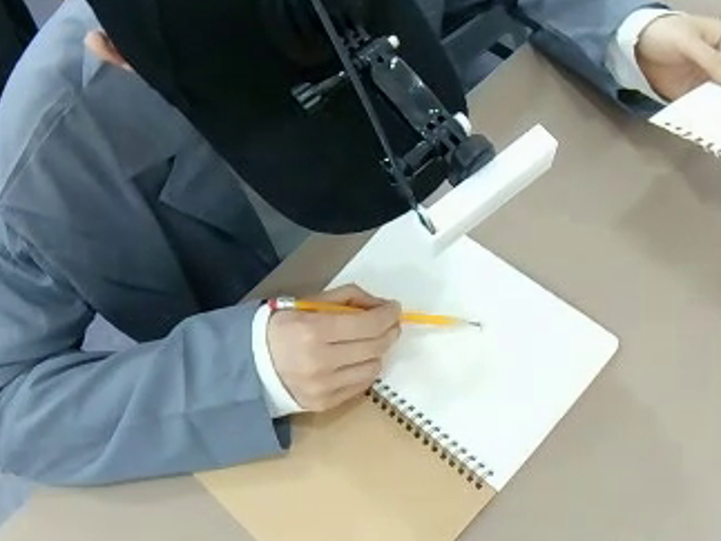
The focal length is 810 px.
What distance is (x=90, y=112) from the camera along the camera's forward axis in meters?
0.560

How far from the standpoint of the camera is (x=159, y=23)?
388mm

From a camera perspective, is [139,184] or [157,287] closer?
[139,184]

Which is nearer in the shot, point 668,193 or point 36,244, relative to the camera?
point 36,244

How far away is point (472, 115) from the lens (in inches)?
27.19

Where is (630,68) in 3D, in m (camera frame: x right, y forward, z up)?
(0.204, 0.578, 0.155)

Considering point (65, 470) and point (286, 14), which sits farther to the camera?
point (65, 470)

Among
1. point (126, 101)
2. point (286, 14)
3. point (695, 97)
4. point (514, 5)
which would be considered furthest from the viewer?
point (514, 5)

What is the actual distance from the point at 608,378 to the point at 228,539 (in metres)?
0.300

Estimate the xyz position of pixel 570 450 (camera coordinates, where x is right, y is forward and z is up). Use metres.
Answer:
(0.148, 0.542, -0.123)

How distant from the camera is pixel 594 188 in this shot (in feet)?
2.070

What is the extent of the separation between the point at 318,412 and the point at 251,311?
0.094m

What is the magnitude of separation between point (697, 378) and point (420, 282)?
0.221 m

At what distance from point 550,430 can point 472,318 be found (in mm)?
104

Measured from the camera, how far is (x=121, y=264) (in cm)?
63.1

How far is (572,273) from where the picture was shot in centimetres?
60.2

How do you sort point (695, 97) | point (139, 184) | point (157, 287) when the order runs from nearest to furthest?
1. point (695, 97)
2. point (139, 184)
3. point (157, 287)

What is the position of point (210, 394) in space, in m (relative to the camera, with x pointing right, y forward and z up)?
(-0.104, 0.551, -0.086)

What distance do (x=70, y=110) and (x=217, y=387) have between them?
0.227m

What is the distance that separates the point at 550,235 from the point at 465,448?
0.594ft

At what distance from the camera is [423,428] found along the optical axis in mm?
569

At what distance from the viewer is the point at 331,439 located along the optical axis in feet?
1.904

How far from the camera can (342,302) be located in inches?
21.53
